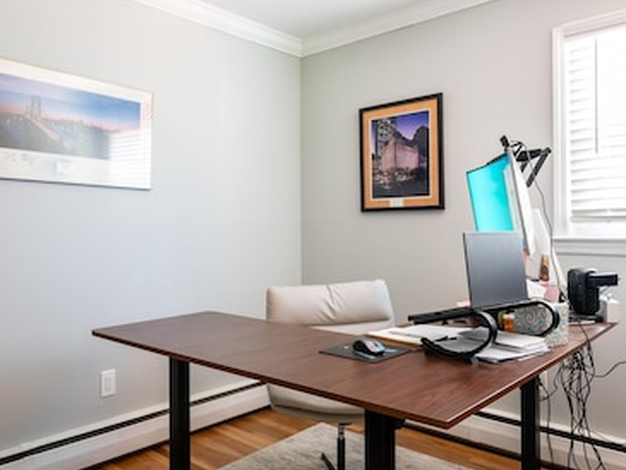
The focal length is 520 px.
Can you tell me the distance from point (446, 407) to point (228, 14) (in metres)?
2.76

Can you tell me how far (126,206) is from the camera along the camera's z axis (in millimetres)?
2693

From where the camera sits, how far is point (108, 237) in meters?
2.62

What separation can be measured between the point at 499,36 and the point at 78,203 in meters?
2.35

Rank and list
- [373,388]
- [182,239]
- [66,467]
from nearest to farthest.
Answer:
[373,388], [66,467], [182,239]

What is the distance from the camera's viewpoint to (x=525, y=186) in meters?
2.28

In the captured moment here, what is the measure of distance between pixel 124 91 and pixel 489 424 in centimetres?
263

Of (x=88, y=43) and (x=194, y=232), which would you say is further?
(x=194, y=232)

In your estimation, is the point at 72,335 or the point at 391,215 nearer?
the point at 72,335

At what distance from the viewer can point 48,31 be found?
2371mm

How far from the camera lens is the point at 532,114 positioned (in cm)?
269

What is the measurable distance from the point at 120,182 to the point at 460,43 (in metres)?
2.01

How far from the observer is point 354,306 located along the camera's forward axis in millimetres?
2459

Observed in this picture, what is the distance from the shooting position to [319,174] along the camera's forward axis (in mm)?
3612

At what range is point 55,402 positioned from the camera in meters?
2.42

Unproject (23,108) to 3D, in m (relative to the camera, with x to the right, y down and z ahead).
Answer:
(-1.32, -0.58, 2.27)

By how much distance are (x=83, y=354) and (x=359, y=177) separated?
1950 mm

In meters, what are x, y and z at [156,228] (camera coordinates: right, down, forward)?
(-0.88, -0.04, 2.84)

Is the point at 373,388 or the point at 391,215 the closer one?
the point at 373,388

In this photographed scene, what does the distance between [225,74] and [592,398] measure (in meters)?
2.67

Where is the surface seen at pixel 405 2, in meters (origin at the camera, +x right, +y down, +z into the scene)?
(0.53, -1.35, 3.02)

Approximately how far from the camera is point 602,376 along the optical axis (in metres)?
2.51

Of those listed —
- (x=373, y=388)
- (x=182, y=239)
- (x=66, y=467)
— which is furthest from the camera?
(x=182, y=239)
